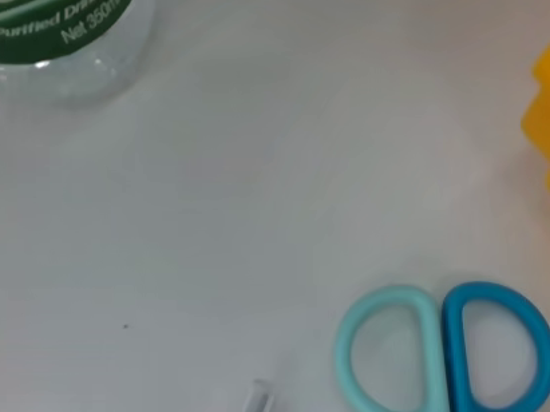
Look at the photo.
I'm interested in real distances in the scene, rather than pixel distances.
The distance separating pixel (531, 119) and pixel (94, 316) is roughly 12 cm.
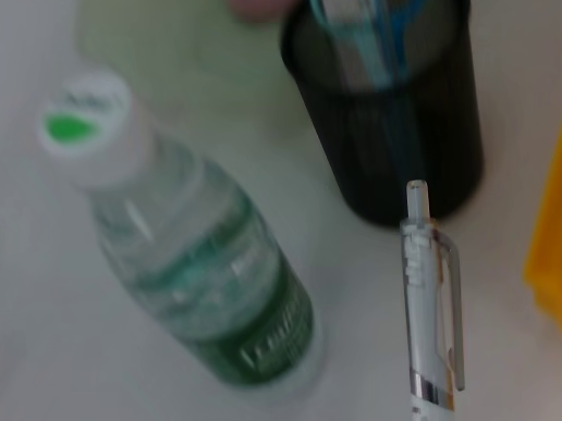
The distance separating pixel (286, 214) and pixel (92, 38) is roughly 26 cm.
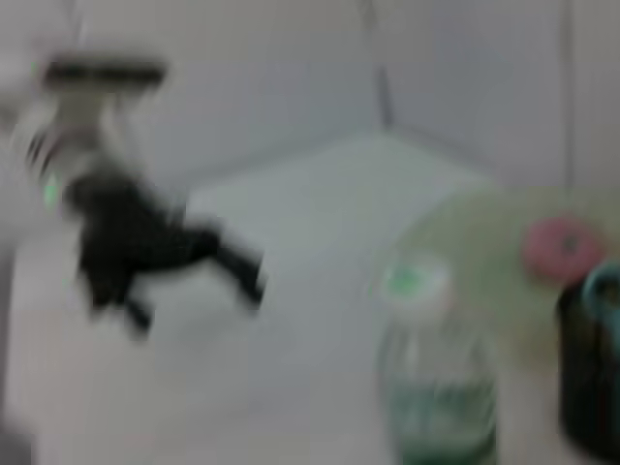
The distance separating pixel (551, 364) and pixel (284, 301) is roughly 28 cm.
